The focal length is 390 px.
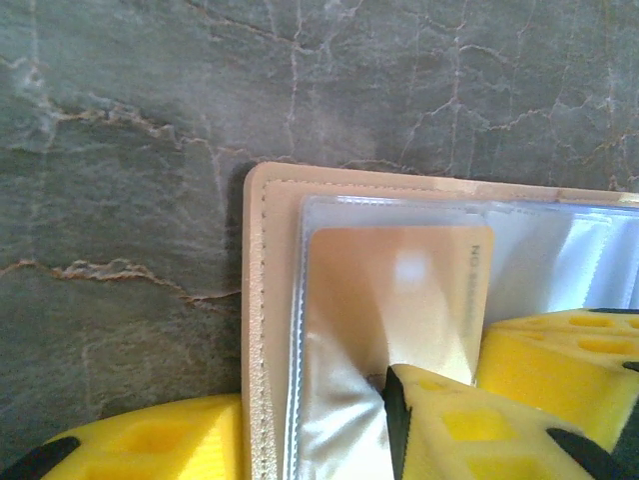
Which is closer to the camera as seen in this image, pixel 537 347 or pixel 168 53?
pixel 168 53

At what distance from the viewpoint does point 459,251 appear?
0.333ft

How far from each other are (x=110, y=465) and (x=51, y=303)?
1.13 inches

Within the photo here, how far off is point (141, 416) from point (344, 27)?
3.42 inches

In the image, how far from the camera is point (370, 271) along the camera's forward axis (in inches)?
3.55

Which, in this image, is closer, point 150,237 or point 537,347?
point 150,237

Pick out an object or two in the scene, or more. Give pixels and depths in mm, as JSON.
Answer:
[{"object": "tan card holder", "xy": [262, 300], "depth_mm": 80}]

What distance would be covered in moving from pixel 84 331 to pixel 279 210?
0.04 m

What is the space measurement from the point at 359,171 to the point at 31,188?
6.2 centimetres

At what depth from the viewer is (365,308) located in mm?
91

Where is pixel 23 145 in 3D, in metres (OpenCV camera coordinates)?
(-0.046, -0.015, 0.061)

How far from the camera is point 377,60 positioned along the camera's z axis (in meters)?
0.09

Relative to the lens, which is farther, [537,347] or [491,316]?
[491,316]

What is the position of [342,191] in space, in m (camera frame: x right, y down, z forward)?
(0.006, -0.011, 0.086)

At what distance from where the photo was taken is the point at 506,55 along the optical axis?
106 mm

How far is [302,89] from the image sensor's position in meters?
0.08

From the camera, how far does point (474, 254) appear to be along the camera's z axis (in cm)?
10.4

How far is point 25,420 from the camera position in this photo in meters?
0.07
